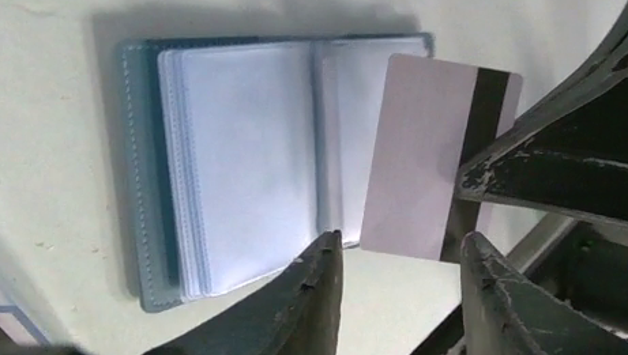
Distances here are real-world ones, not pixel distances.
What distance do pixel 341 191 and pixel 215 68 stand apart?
83 mm

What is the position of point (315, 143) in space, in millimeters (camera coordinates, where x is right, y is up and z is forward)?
(2, 15, 264)

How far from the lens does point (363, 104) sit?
26.8 cm

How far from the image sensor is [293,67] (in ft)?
0.807

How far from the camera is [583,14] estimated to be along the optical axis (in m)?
0.389

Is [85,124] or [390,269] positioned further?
[390,269]

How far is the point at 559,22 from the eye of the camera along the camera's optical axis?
14.69 inches

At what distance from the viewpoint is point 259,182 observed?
0.800ft

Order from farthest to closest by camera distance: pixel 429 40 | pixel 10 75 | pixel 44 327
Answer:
pixel 429 40 → pixel 44 327 → pixel 10 75

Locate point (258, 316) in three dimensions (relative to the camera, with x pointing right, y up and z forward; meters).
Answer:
(-0.008, -0.022, 0.095)

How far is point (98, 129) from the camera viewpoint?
22.0 cm

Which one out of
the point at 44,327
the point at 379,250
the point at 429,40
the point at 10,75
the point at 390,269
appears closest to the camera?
the point at 10,75

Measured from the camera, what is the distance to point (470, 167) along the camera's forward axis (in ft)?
0.757

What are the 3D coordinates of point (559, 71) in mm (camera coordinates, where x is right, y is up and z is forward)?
(169, 74, 384)

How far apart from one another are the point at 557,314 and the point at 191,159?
0.160 meters

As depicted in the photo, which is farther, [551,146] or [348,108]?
[348,108]

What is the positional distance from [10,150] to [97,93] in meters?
0.033

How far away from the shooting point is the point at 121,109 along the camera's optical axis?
0.224 m

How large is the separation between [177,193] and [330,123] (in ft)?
0.246

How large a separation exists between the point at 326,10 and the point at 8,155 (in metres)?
0.138

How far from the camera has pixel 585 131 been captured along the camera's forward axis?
0.215 meters

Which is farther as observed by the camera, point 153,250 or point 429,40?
point 429,40

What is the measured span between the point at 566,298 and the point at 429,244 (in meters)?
0.224
